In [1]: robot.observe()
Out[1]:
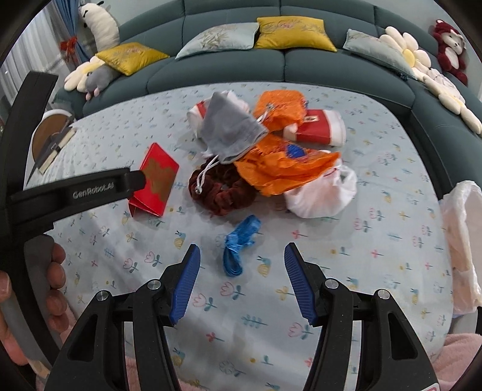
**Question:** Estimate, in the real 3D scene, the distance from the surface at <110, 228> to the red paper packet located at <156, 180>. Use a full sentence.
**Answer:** The real-world distance between the surface at <110, 228> and the red paper packet located at <156, 180> is approximately 10.2 cm.

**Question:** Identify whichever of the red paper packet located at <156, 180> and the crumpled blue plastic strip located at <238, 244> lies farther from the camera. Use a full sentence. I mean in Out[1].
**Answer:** Of the pair the red paper packet located at <156, 180> and the crumpled blue plastic strip located at <238, 244>, the one farther out is the red paper packet.

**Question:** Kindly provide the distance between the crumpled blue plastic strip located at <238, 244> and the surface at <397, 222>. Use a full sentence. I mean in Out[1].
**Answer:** The 3D distance between the crumpled blue plastic strip located at <238, 244> and the surface at <397, 222> comes to 20.4 cm.

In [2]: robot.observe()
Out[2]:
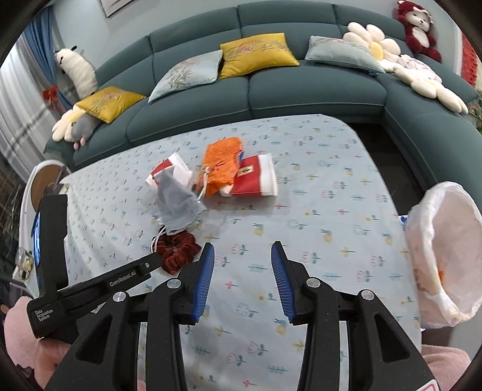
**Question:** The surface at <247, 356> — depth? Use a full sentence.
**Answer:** The camera is separated from the surface at <247, 356> by 16.5 cm.

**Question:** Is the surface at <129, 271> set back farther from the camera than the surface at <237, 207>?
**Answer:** No.

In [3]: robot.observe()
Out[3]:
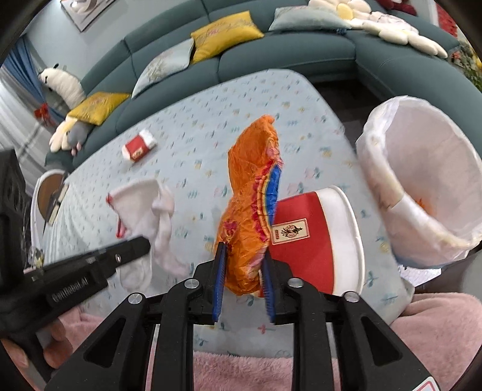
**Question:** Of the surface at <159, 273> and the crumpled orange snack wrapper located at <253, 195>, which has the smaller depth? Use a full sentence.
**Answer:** Comparing how far the surface at <159, 273> and the crumpled orange snack wrapper located at <253, 195> are from the camera, the nearer is the crumpled orange snack wrapper located at <253, 195>.

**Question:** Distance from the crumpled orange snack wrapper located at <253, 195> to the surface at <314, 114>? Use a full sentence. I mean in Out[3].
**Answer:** Taking depth into account, the surface at <314, 114> and the crumpled orange snack wrapper located at <253, 195> are 23.5 cm apart.

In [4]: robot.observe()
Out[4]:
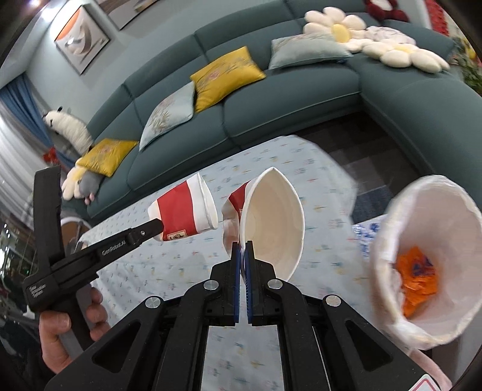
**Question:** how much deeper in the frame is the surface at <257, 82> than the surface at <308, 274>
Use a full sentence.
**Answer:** Seen from the camera, the surface at <257, 82> lies further off than the surface at <308, 274> by about 56.4 cm.

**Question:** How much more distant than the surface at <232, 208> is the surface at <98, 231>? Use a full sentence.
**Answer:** The depth of the surface at <98, 231> exceeds that of the surface at <232, 208> by 50.9 cm.

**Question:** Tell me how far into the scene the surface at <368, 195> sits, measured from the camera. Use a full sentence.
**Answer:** The range from the camera to the surface at <368, 195> is 68.5 cm.

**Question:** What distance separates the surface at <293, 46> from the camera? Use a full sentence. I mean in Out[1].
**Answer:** The picture puts the surface at <293, 46> at a depth of 67.7 cm.

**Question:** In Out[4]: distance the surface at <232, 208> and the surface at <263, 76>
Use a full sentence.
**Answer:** The surface at <263, 76> lies at a distance from the surface at <232, 208> of about 92.8 cm.

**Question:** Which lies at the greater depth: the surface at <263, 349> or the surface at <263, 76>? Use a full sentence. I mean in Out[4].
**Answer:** Of the surface at <263, 349> and the surface at <263, 76>, the one farther from the camera is the surface at <263, 76>.

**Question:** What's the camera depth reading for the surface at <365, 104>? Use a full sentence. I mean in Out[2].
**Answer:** Measured from the camera, the surface at <365, 104> is 64.6 cm away.

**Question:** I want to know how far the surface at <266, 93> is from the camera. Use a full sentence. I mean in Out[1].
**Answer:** The surface at <266, 93> appears at a camera distance of 30.2 cm.

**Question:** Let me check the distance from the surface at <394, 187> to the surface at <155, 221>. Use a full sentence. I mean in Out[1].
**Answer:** Between the surface at <394, 187> and the surface at <155, 221>, the distance is 33.4 cm.

